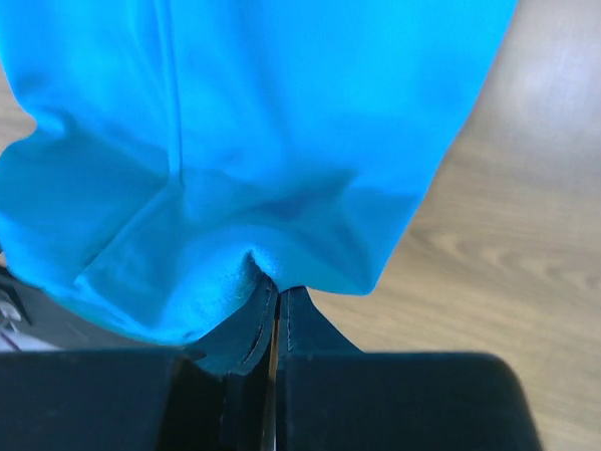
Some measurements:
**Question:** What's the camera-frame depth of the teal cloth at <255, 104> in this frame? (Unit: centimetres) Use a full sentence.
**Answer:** The teal cloth at <255, 104> is at a depth of 16.2 centimetres.

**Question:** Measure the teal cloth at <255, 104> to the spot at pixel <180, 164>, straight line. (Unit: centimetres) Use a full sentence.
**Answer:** The actual distance between the teal cloth at <255, 104> and the spot at pixel <180, 164> is close to 5.2 centimetres.

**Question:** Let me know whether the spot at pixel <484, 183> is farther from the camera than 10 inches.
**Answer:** No

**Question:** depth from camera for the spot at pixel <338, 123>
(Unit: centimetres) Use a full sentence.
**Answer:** From the lens, the spot at pixel <338, 123> is about 15.7 centimetres away.

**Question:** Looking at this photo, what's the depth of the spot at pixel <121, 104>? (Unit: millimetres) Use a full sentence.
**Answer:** Seen from the camera, the spot at pixel <121, 104> lies at a depth of 186 millimetres.

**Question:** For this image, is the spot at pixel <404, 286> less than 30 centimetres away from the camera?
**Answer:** Yes

